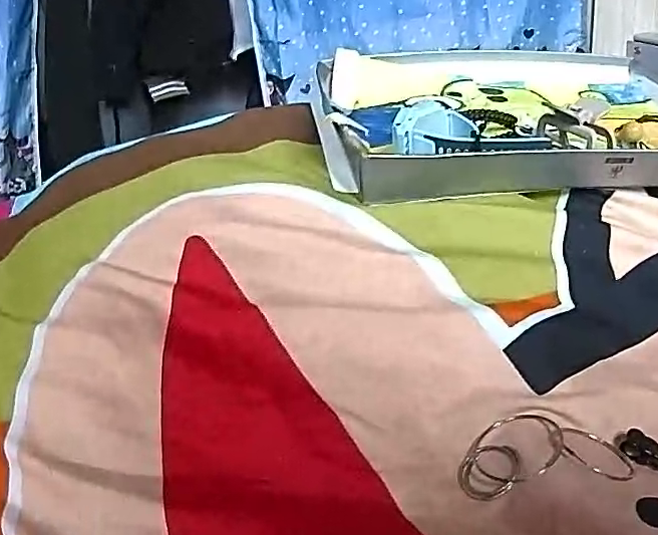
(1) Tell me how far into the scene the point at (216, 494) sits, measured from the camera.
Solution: About 10.1 inches from the camera.
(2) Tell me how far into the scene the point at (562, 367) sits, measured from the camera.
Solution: About 12.3 inches from the camera.
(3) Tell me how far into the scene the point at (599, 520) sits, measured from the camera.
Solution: About 8.5 inches from the camera.
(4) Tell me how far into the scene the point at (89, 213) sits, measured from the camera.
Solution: About 16.7 inches from the camera.
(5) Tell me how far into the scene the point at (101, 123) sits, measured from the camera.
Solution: About 43.1 inches from the camera.
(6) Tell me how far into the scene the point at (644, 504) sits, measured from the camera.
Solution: About 8.5 inches from the camera.
